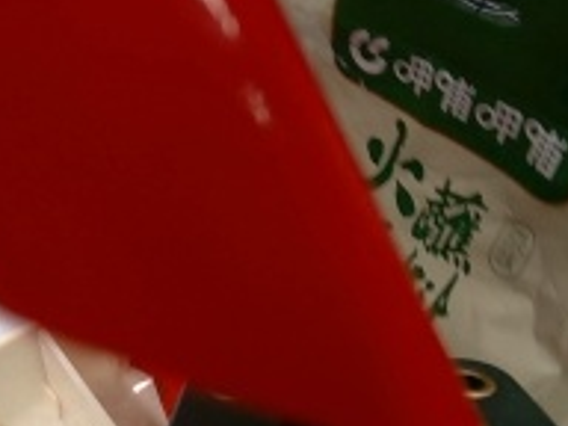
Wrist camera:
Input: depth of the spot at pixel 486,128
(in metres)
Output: 0.149 m.
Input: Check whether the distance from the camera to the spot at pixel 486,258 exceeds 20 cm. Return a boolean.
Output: False
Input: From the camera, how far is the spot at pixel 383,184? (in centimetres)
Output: 18.3 cm.
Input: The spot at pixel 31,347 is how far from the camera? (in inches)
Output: 7.5 in.
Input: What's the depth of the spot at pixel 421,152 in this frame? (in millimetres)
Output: 169 mm.
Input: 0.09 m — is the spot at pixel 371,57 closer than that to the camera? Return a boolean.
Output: False
